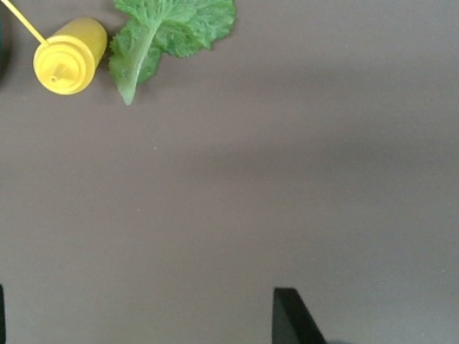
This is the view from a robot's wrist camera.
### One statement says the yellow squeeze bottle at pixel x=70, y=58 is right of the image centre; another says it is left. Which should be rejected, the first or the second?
the first

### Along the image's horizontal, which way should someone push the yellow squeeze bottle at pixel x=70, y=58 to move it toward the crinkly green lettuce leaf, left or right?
right

